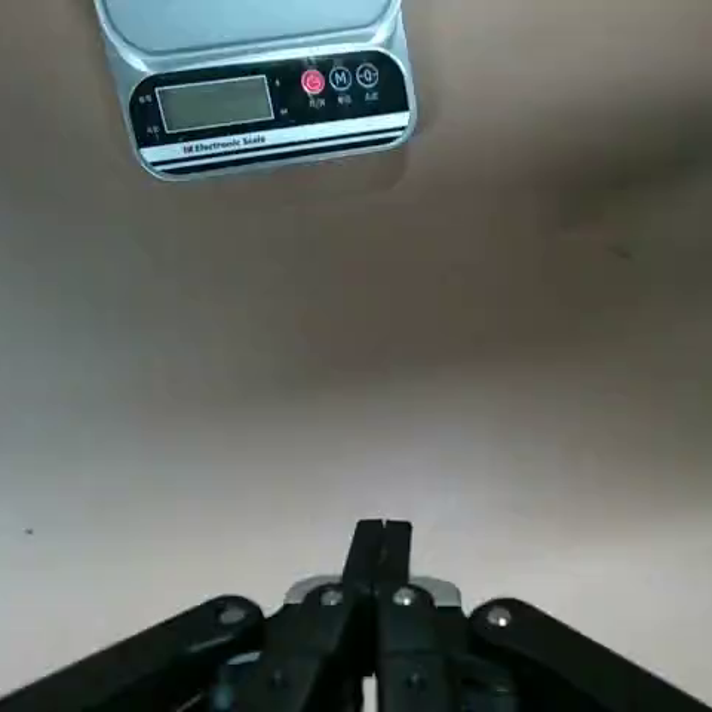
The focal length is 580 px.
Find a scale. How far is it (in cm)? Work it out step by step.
Location: (233, 85)
Edges: (117, 89), (413, 89)
Apparent size = 413 - 117 = 296 px
Real size ≈ 14.9 cm
Distance = focal length * real size / apparent size = 580 * 14.9 / 296 = 29.2 cm
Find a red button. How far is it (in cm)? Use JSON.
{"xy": [313, 80], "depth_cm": 30.0}
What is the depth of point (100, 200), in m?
0.306
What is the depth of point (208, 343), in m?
0.330
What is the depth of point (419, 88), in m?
0.333
